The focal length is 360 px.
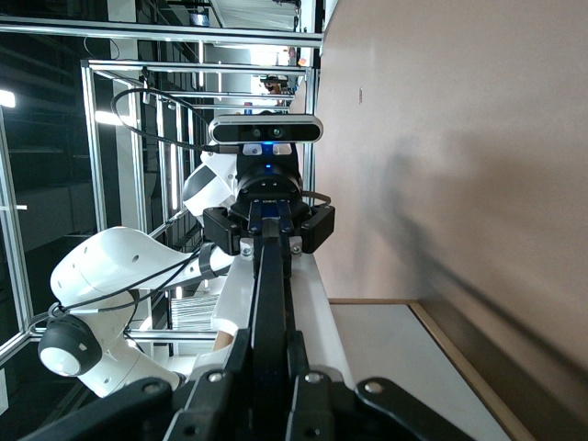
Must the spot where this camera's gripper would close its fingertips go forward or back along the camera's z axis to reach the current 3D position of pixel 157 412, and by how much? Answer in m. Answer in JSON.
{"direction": "back", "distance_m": 0.060}

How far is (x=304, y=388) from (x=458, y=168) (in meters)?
0.255

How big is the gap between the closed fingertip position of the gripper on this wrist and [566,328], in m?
0.159

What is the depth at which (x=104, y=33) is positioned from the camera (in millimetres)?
1168

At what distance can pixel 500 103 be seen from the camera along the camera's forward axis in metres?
0.249

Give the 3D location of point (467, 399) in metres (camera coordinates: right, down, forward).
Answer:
(0.125, 0.130, 0.258)

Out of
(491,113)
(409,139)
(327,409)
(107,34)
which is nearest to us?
(327,409)

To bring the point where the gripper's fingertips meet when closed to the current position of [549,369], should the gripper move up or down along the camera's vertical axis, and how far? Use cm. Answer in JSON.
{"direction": "down", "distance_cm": 2.5}

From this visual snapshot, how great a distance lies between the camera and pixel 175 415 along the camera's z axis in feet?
0.310

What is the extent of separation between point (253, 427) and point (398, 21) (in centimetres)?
49.8

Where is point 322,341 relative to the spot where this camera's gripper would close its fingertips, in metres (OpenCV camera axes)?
(0.024, -0.001, 0.012)

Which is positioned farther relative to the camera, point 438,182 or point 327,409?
point 438,182

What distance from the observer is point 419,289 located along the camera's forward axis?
0.385 metres

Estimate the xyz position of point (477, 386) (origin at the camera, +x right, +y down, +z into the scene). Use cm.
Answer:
(13.3, 12.1, 26.0)

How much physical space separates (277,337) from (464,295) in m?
0.208

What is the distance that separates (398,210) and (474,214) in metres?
0.176

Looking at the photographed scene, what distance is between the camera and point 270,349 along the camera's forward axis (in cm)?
14.1

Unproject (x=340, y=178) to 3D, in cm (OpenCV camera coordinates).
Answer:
(10.5, -10.3, 84.9)

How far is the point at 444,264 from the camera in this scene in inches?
12.93

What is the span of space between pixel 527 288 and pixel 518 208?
5.1 centimetres

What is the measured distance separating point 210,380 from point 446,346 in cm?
25.6

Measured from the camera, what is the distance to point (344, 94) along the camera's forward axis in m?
0.827

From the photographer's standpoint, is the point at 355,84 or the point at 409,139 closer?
the point at 409,139

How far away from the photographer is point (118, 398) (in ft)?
0.349

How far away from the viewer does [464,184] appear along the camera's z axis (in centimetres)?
29.5

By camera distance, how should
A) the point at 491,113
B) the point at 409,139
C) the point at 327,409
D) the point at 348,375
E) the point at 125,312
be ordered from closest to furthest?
the point at 327,409
the point at 348,375
the point at 491,113
the point at 409,139
the point at 125,312

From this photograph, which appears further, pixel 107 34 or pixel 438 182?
pixel 107 34
